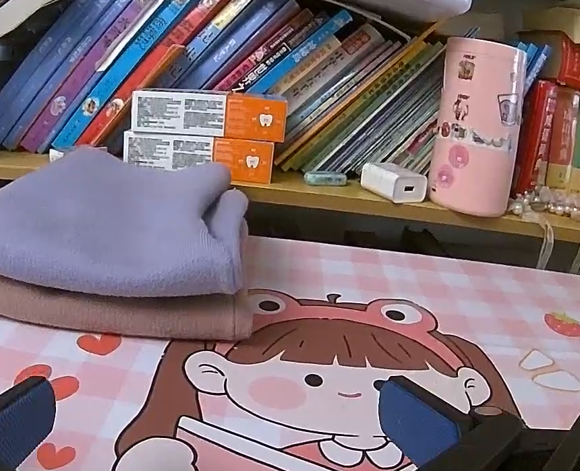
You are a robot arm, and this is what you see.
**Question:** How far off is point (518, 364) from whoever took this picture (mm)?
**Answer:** 293 mm

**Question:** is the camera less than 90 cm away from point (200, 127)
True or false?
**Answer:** true

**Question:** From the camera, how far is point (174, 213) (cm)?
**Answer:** 29 cm

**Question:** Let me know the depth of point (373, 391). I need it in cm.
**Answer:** 25 cm

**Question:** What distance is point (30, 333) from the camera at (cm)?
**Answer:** 26 cm

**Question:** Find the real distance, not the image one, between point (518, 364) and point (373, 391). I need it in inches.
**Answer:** 4 in

